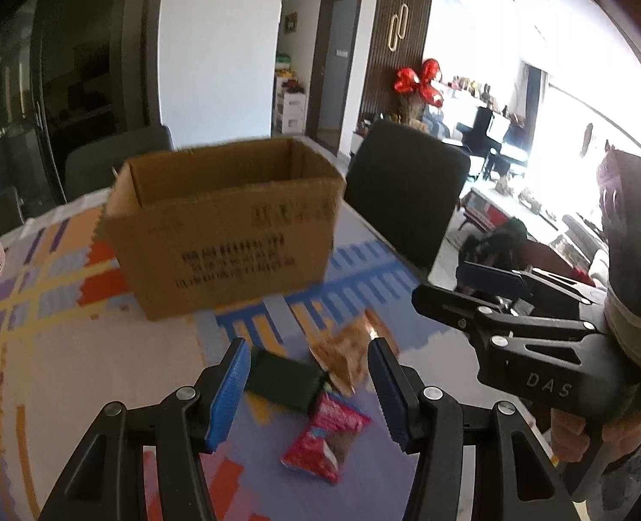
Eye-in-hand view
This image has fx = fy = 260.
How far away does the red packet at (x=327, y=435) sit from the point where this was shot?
Roughly 18.9 centimeters from the viewpoint.
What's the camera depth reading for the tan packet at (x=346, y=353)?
Close to 24.1 centimeters.
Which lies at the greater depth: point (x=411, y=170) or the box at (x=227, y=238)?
Point (x=411, y=170) is the farther one.
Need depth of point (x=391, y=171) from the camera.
Roughly 75.2 centimeters.
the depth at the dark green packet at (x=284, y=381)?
That's 21.9 centimeters.
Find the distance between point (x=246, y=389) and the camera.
Depth: 22.2 centimeters.
